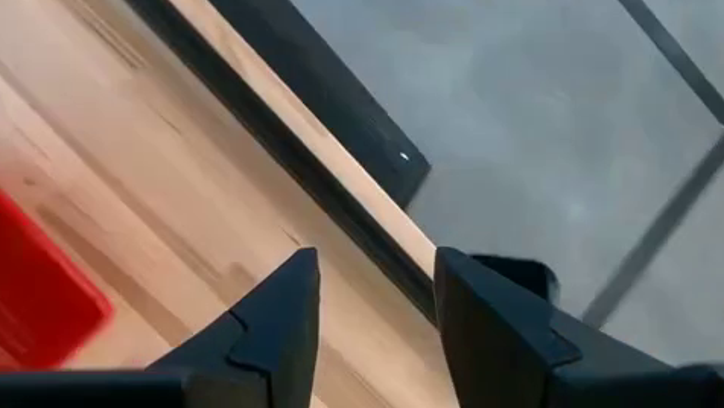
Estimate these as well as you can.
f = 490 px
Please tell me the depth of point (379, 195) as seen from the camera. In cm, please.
38
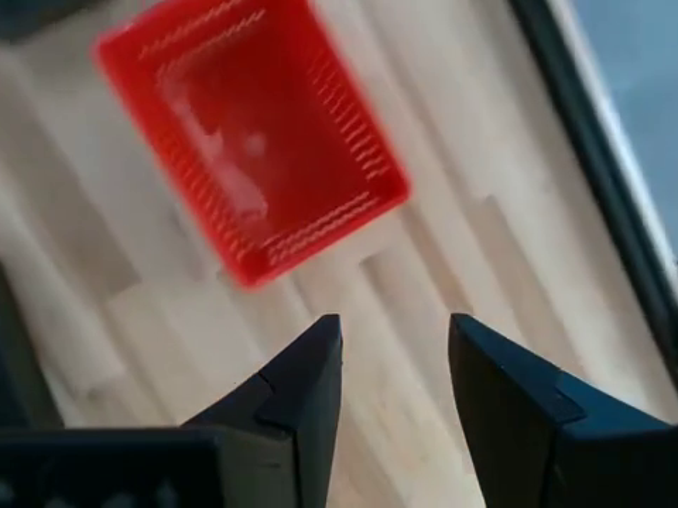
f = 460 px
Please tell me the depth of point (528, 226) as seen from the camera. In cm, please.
34
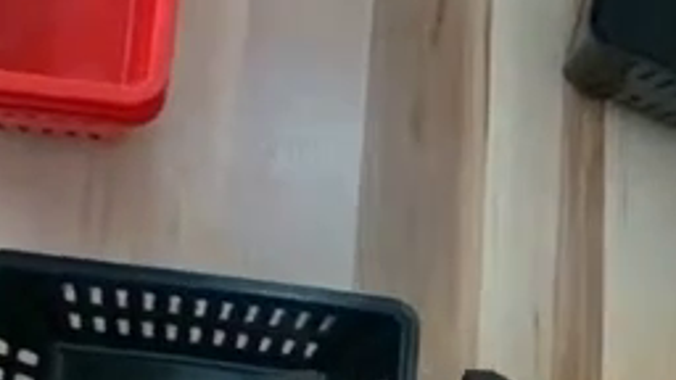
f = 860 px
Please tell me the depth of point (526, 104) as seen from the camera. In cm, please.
31
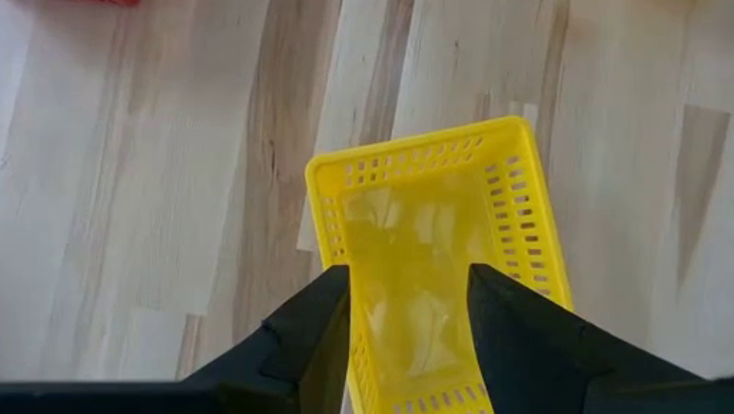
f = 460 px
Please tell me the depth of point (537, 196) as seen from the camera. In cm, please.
23
